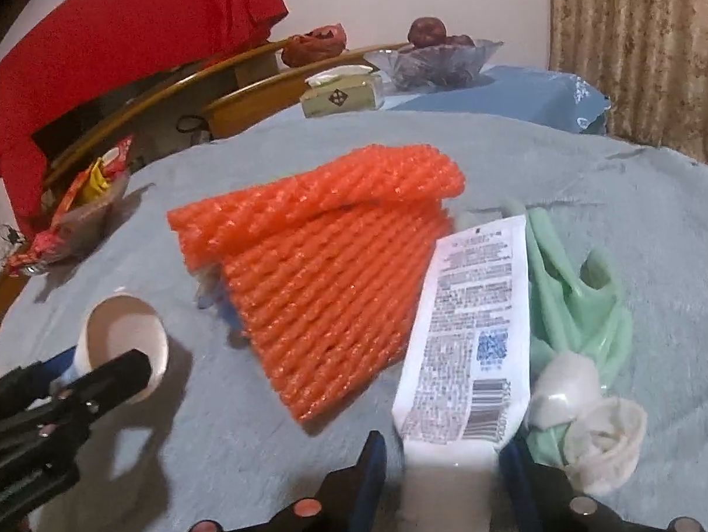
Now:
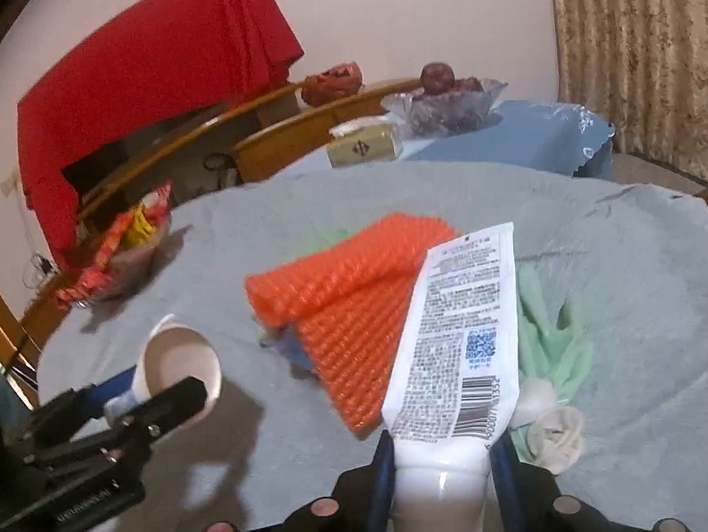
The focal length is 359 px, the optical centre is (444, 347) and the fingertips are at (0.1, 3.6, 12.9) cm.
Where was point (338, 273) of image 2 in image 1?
[287, 190]
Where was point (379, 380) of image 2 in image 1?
[339, 349]
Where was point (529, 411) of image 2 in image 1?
[565, 405]
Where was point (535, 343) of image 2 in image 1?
[562, 306]
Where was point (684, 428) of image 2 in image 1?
out of view
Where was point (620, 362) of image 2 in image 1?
[659, 335]
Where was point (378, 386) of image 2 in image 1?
[336, 358]
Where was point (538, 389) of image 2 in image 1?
[575, 372]
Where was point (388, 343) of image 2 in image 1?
[353, 295]
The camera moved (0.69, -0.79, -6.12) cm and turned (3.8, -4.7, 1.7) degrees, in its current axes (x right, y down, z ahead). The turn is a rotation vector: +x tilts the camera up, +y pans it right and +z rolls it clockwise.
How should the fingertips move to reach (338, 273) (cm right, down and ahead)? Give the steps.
Same point in image 1: (287, 190)
Lens distortion: too large to triangulate
Estimated depth ≈ 18.3 cm
Right of the camera ≈ -5.7 cm
Down from the camera ≈ -4.0 cm
Offset = (right, down, depth) - fingertips = (-5.7, -4.0, 18.3) - (0.1, 3.6, 12.9) = (-5.8, -7.6, 5.4) cm
If I closed now, would that point be between the fingertips? no
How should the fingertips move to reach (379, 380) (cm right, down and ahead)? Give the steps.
Same point in image 1: (339, 349)
Lens distortion: small
Corrected for the turn = (339, 349) rotated by (-3.8, 4.7, -1.7) degrees = (370, 375)
Disparity in x = 370 - 379 = -9 px, too small to triangulate
Estimated depth ≈ 19.2 cm
Right of the camera = (x - centre x) × depth / focal length = (379 - 444) × 19.2 / 359 = -3.5 cm
Down from the camera = (y - centre y) × depth / focal length = (380 - 347) × 19.2 / 359 = 1.8 cm
Offset = (right, down, depth) - fingertips = (-3.5, 1.8, 19.2) - (0.1, 3.6, 12.9) = (-3.6, -1.8, 6.3) cm
If I closed now, would that point be between the fingertips? no
